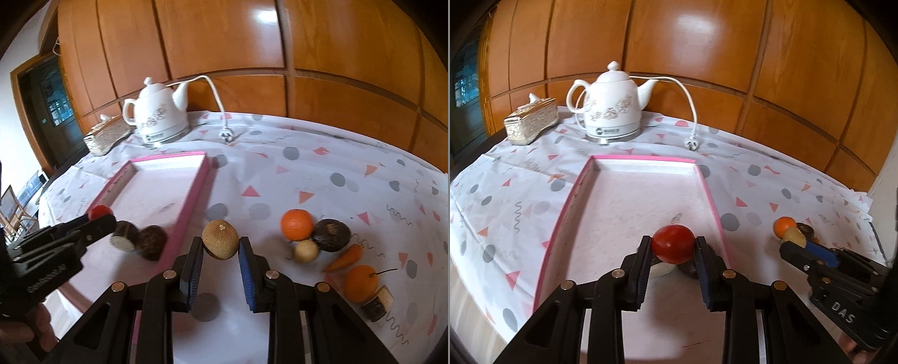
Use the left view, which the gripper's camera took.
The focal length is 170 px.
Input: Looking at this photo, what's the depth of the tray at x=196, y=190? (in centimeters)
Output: 24.2cm
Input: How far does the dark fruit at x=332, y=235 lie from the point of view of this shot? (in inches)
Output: 6.0in
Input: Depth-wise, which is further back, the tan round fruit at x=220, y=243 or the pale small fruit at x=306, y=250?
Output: The pale small fruit
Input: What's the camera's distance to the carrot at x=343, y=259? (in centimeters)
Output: 14.1cm
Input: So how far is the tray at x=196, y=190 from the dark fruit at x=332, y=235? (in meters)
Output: 0.184m
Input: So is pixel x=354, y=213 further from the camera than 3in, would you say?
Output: Yes
